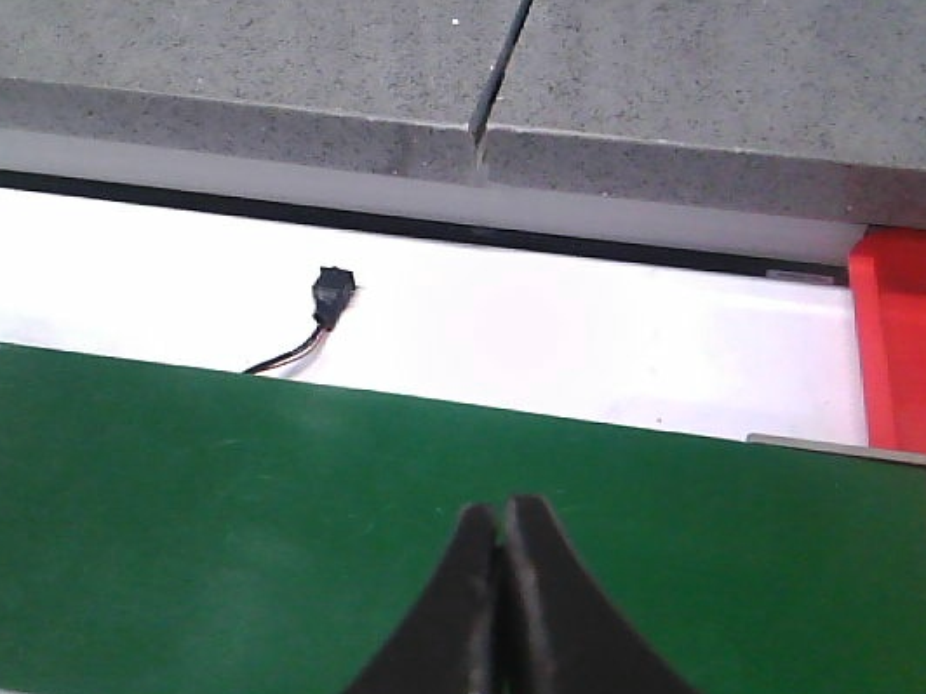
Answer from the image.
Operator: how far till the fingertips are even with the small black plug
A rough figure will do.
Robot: 0.38 metres
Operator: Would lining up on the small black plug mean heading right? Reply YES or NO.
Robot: NO
